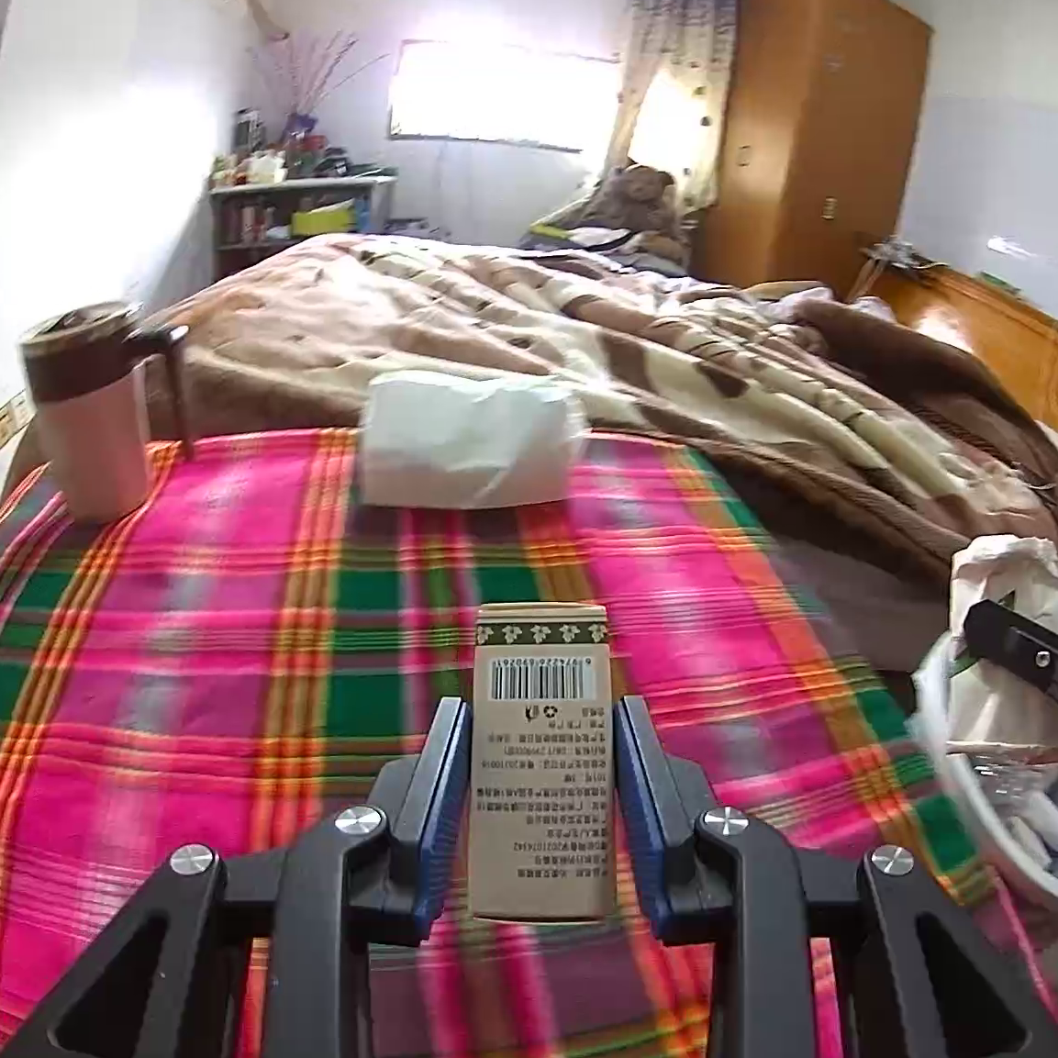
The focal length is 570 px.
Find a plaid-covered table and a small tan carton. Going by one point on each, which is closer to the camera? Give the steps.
Plaid-covered table: at (181, 672), depth ≈ 22.5 cm
Small tan carton: at (543, 763), depth ≈ 9.6 cm
Compare the depths: 9.6 < 22.5
Closer to the camera: small tan carton
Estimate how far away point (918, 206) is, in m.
1.445
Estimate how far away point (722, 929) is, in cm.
6.2
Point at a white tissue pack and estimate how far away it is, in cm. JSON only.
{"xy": [470, 442], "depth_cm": 33.2}
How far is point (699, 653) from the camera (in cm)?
28.6
